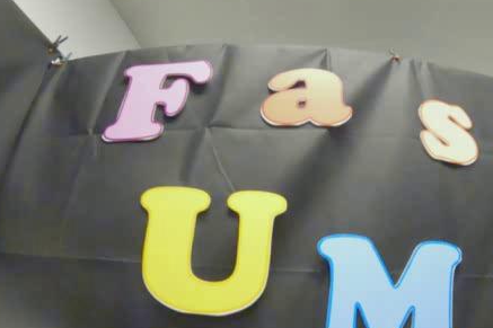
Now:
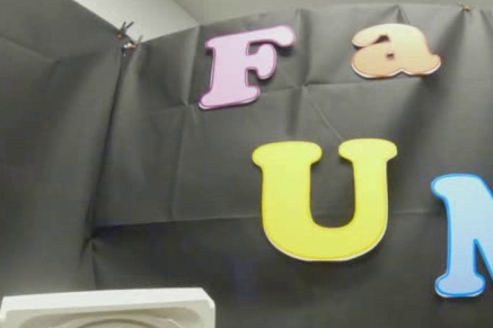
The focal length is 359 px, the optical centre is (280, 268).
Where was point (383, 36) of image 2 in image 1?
[300, 82]
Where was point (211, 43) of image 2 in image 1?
[130, 71]
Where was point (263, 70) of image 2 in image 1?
[171, 106]
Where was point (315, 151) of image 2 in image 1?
[204, 199]
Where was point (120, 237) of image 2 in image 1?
[5, 266]
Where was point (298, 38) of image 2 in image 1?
[215, 76]
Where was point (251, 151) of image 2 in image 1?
[140, 193]
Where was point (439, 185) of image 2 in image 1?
[326, 245]
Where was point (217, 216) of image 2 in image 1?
[99, 257]
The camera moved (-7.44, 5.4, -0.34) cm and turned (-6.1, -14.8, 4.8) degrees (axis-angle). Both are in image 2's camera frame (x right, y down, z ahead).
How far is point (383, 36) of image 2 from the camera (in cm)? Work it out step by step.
In image 1: (300, 82)
Lens distortion: too large to triangulate
Depth by eye ~ 83.9 cm
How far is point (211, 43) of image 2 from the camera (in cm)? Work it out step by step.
In image 1: (130, 71)
Lens distortion: too large to triangulate
Depth by eye ~ 97.2 cm
